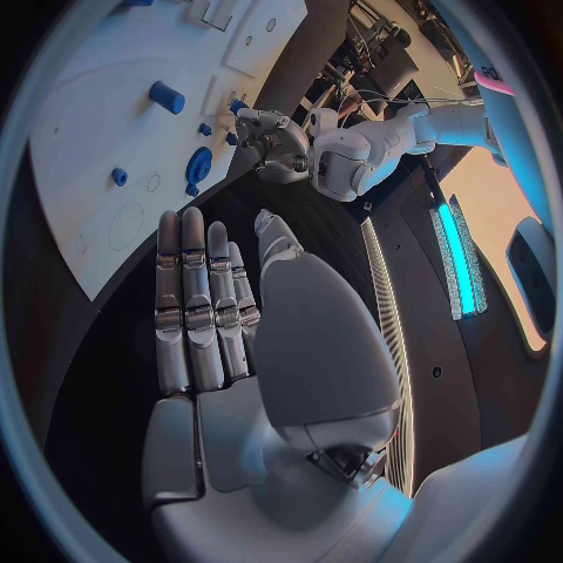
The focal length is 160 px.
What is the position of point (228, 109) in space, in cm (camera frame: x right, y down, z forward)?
(-8.4, -23.5, 20.2)

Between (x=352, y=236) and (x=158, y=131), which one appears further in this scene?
(x=352, y=236)

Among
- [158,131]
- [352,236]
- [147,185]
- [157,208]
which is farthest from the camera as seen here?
[352,236]

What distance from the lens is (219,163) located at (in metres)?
0.319

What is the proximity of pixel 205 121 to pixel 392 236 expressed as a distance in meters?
2.369

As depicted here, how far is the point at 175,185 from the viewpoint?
8.55 inches

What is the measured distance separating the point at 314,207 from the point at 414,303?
4.316 ft

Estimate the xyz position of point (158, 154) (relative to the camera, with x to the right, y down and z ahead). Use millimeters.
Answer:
(-152, -131, 144)

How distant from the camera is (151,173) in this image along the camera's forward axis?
0.497 feet

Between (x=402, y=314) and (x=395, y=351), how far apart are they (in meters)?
0.299

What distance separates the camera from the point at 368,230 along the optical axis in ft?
7.746

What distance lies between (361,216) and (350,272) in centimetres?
159.0

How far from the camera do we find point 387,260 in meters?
1.716

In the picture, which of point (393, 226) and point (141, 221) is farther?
point (393, 226)

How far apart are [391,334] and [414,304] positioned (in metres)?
0.329

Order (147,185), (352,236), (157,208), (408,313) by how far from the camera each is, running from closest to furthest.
1. (147,185)
2. (157,208)
3. (408,313)
4. (352,236)

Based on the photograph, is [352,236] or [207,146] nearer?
[207,146]

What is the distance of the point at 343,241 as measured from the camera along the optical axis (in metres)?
1.781

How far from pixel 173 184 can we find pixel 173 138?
72 millimetres

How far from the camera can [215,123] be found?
208mm

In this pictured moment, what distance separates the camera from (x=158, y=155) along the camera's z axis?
0.477ft

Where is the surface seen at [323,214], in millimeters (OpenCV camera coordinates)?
(535, -630, 1739)

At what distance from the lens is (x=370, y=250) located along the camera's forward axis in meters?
2.115
